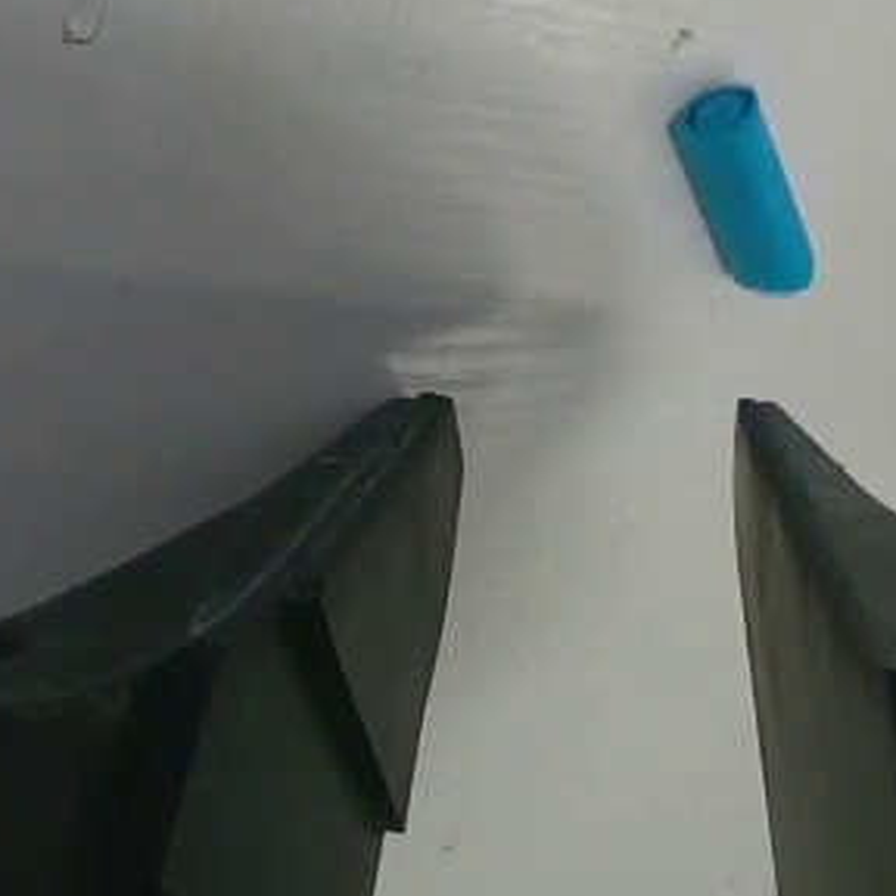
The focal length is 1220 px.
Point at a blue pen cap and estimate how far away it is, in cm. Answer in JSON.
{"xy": [723, 141], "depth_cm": 16.0}
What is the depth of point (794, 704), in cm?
9.2
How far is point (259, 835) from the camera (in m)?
0.08
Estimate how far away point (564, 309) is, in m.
0.16
